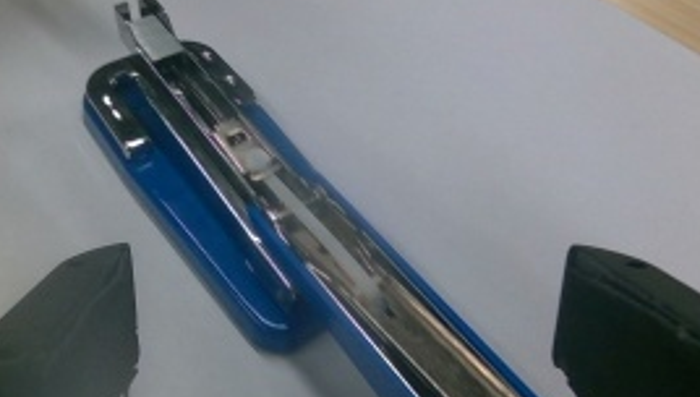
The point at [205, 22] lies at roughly 0.265 m from the camera.
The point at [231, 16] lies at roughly 0.270 m from the camera.
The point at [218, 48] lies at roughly 0.253 m from the camera.
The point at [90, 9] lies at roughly 0.262 m from the camera.
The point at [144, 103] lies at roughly 0.195 m from the camera.
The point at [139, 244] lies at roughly 0.180 m from the camera.
